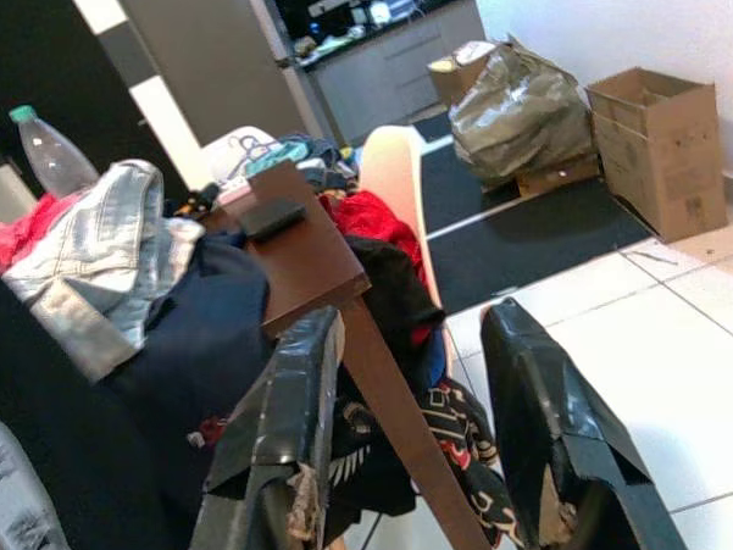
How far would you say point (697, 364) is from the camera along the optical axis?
0.960 meters

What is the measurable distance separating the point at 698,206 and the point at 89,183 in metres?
1.356

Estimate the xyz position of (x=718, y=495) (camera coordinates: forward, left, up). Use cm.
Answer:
(76.6, -53.7, -33.6)

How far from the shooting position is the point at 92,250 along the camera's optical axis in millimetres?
479

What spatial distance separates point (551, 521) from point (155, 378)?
0.362m

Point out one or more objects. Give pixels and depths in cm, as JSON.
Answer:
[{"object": "bottle", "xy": [53, 156], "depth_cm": 82.1}]

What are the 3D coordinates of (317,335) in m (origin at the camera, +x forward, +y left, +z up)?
(0.088, 0.008, -0.011)

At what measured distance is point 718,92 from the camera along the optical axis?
3.925ft

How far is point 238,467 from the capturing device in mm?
65

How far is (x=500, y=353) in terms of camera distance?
9.2cm

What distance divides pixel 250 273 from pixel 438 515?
0.338m

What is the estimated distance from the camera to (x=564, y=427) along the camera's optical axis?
2.68 inches

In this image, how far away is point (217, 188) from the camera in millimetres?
894

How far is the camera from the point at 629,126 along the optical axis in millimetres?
1253

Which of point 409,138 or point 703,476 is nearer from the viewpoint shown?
point 409,138

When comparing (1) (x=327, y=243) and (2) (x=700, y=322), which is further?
(2) (x=700, y=322)

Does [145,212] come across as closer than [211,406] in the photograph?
No

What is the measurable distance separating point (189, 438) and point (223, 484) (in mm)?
363
